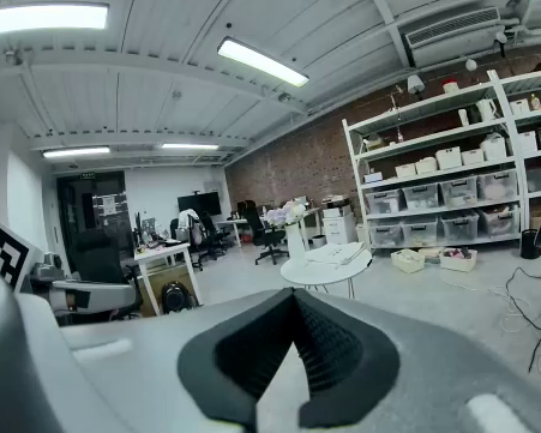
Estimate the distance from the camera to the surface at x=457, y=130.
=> It's 4.0 feet away.
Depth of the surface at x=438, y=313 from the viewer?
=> Depth: 3.1 feet.
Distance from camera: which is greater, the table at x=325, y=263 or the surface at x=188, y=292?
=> Farther: the surface at x=188, y=292
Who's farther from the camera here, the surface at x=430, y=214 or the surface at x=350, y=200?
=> I think the surface at x=350, y=200.
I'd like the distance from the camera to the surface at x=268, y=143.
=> 13.9 feet, roughly.
